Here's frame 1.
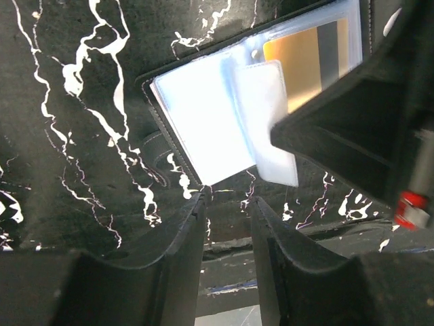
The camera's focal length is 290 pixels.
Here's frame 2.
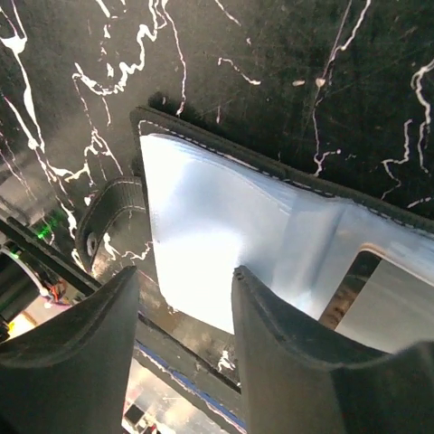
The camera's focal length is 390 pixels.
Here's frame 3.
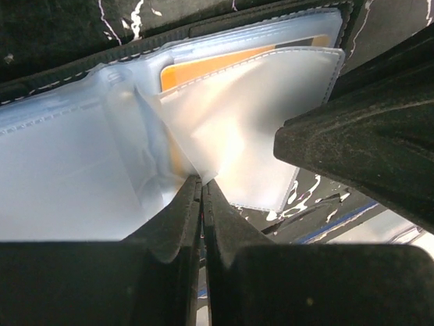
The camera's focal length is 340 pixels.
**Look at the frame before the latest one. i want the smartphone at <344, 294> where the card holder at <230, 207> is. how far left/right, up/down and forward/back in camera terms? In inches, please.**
left 1.3 inches, up 1.0 inches and forward 0.3 inches

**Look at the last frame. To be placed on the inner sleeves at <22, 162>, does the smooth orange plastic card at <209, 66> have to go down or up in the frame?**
down

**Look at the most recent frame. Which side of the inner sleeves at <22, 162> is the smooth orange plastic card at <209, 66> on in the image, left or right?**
right

